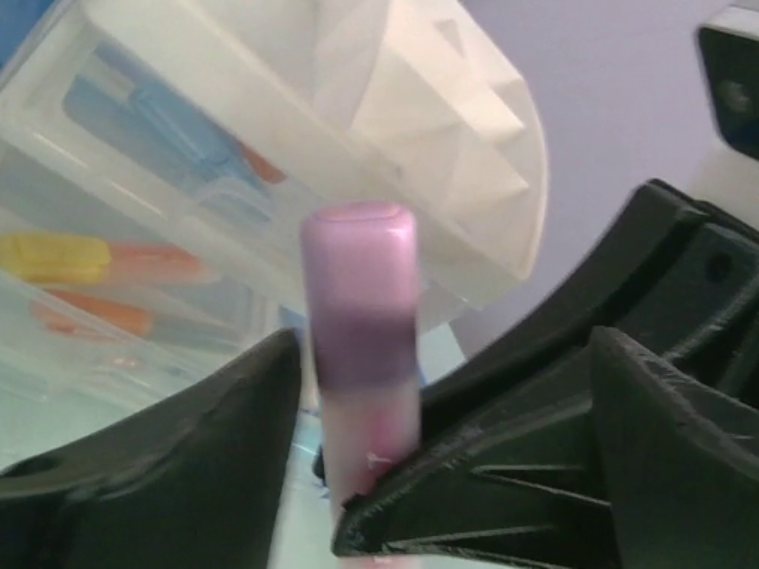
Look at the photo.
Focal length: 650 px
If this photo were rotated 180 degrees, which would then sit nearer the bottom edge, the purple highlighter near (359, 246) or the orange highlighter near (173, 332)? the purple highlighter
If two balls were rolled at equal speed straight from the camera, one to the purple highlighter near (359, 246) and one to the orange highlighter near (173, 332), which object would be hit first, the purple highlighter near (359, 246) or the orange highlighter near (173, 332)? the purple highlighter
Swiping on a touchscreen showing this image from the purple highlighter near (359, 246) straight over to the orange highlighter near (173, 332), would the swipe go right or left? left
If you pan a magnifier downward starting at the photo's top edge, which of the purple highlighter near (359, 246) or the orange highlighter near (173, 332) does it pass over first? the purple highlighter
Knock the yellow highlighter near (45, 257) into the orange highlighter near (173, 332): which way does the orange highlighter near (173, 332) go on camera, left or right? right
For a person standing where the camera is and facing the same way, which hand, right or left, is nearer to the yellow highlighter near (45, 257)? left
